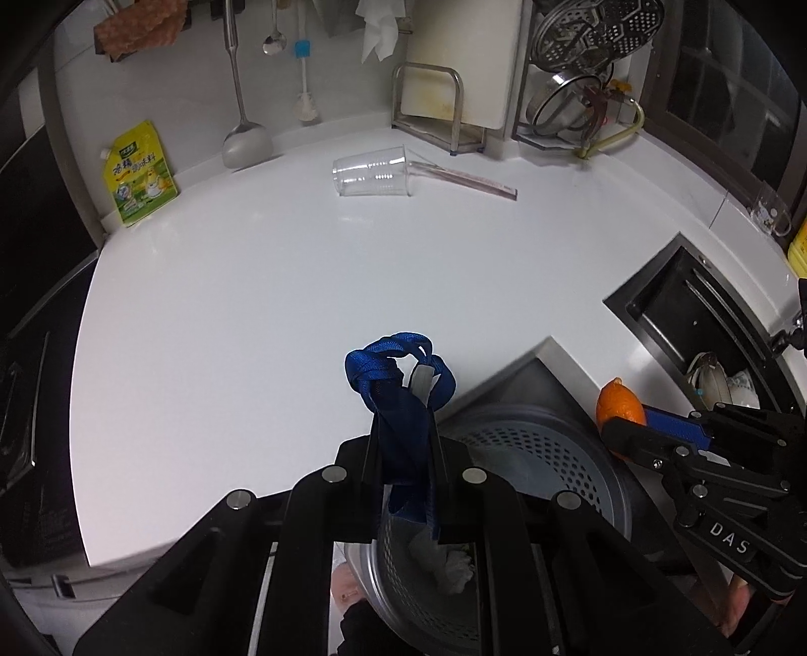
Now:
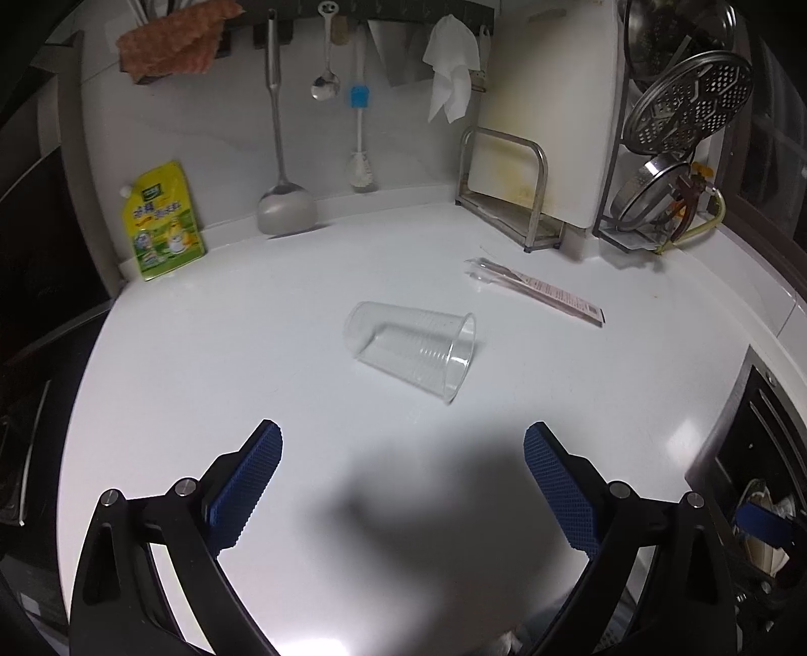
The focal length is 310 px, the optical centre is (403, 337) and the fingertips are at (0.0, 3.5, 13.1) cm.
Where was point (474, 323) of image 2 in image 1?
[408, 211]
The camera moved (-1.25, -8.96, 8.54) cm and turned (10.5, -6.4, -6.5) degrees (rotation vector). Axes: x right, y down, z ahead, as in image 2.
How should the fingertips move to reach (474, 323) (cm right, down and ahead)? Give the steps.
In image 1: (408, 211)
Lens distortion: too large to triangulate
Depth by eye ~ 31.4 cm
Right of the camera = (x - centre x) * depth / focal length = (474 - 403) * 31.4 / 310 = 7.2 cm
Down from the camera = (y - centre y) * depth / focal length = (323 - 337) * 31.4 / 310 = -1.4 cm
Offset = (right, down, depth) - fingertips = (7.2, -1.4, 31.4) - (0.0, 3.5, 13.1) = (7.2, -4.9, 18.3) cm
Would the fingertips close on that exact spot? no
